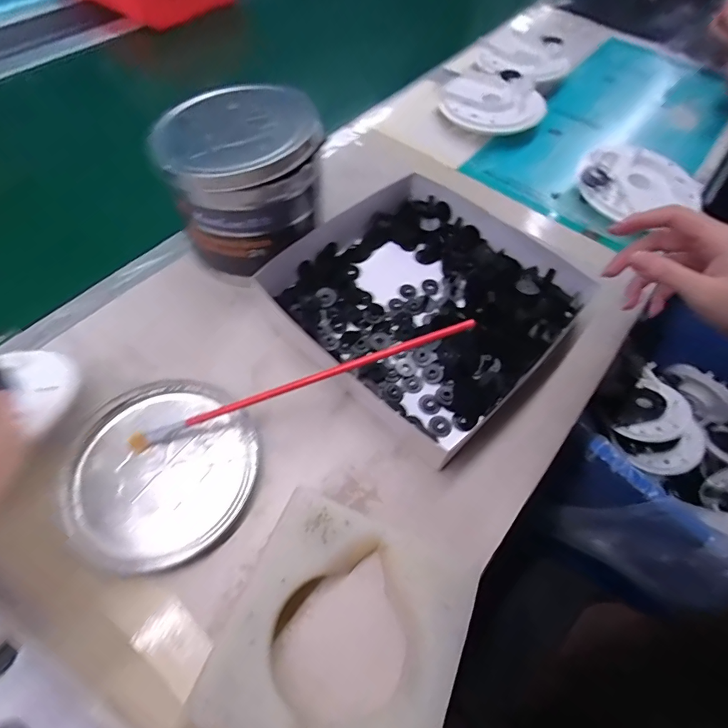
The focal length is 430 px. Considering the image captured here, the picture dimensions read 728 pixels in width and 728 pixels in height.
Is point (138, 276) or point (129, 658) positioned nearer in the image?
point (129, 658)

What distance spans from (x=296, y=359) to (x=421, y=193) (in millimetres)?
211

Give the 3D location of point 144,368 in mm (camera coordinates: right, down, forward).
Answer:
(-174, 3, 340)

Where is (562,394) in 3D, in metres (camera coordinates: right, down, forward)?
(0.160, 0.025, 0.345)

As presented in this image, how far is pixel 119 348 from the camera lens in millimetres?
348

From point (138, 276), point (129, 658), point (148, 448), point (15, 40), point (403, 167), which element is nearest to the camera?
point (129, 658)

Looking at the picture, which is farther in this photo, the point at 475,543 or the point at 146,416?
the point at 146,416

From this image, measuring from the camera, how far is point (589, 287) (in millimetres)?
355

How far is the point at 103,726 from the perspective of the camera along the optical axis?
8.83 inches

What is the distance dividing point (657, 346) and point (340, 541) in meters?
0.718

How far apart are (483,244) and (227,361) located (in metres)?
0.255

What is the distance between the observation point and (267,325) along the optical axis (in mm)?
367

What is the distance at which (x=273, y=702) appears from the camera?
8.56 inches

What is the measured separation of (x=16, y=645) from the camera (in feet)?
0.794

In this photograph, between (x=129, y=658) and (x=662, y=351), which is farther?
(x=662, y=351)

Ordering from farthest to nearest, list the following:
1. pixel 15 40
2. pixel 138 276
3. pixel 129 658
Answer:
pixel 15 40, pixel 138 276, pixel 129 658

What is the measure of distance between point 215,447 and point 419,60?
4.635ft

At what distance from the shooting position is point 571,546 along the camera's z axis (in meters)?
0.531

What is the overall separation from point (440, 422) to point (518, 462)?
0.063m

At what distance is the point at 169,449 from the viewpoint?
306 mm

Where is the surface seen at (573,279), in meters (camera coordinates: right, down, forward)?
(0.178, -0.071, 0.363)

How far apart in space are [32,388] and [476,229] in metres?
0.376

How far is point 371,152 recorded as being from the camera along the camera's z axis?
1.641 ft
